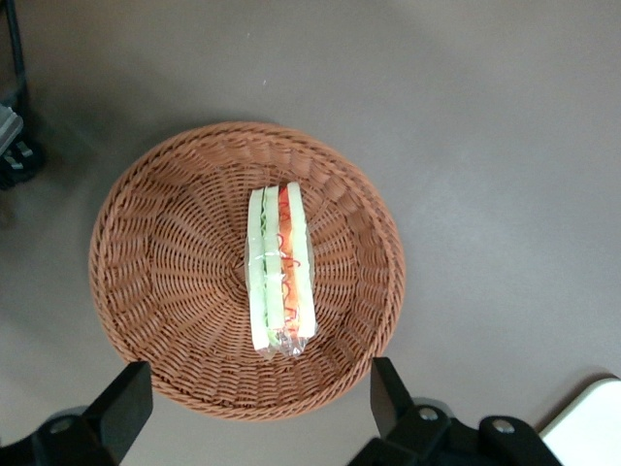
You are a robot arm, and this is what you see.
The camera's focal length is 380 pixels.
- Depth to the basket at (155, 282), please. Reply in plain English.
- Seen from the camera, the basket at (155, 282) lies at a depth of 37.9 centimeters.
- So how far away from us is the sandwich in this picture? Reply in plain English.
- Along the camera's viewing axis, the sandwich is 32.8 centimeters out.
